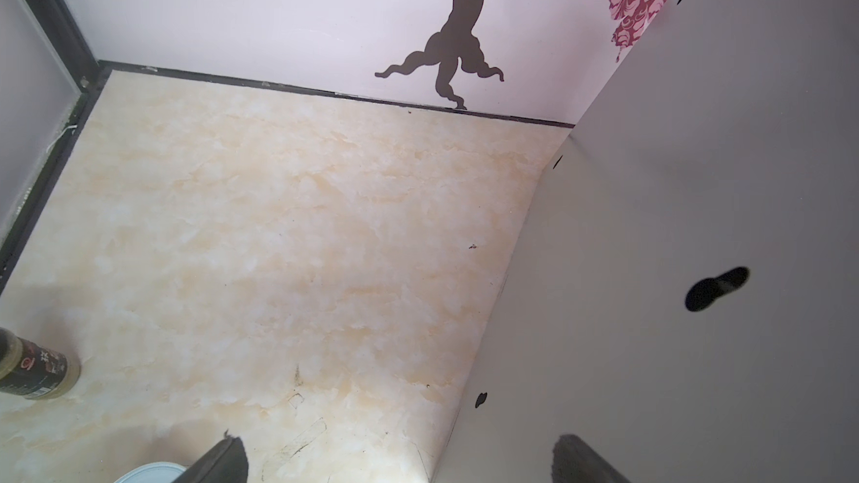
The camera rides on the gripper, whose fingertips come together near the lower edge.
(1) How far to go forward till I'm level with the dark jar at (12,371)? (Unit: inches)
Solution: 5.1 inches
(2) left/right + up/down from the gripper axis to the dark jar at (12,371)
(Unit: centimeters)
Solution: left 28.7 centimeters, then down 8.6 centimeters
